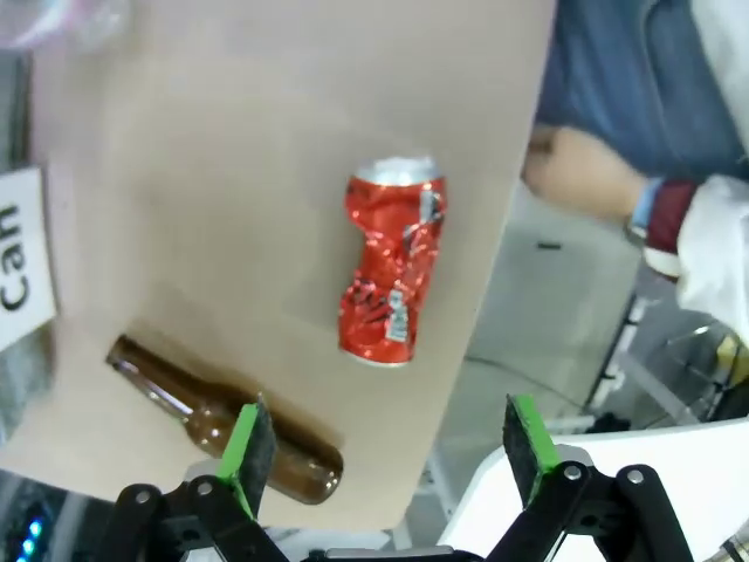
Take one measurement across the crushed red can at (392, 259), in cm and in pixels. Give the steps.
Real size ≈ 12.4 cm
Opposite edges: (387, 366), (397, 158)
Size in pixels = √((397 − 387)² + (366 − 158)²) = 208 px
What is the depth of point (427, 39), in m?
0.235
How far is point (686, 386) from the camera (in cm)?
173.7
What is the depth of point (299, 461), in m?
0.293
